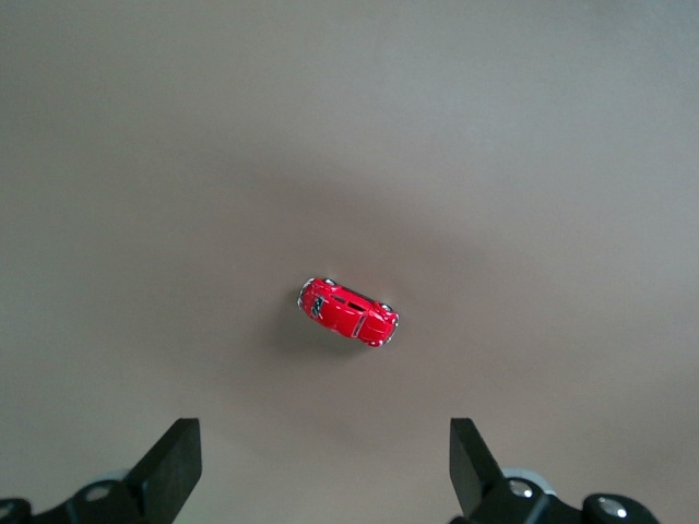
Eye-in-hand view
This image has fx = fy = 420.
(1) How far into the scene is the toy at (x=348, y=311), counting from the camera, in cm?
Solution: 44.5
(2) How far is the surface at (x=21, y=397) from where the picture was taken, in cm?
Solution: 56.5
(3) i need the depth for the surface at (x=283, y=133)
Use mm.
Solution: 437
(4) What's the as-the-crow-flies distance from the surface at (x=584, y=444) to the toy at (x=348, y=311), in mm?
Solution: 333
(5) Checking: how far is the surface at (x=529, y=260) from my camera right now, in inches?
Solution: 17.7
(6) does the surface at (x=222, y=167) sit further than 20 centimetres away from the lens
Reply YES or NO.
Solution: YES.
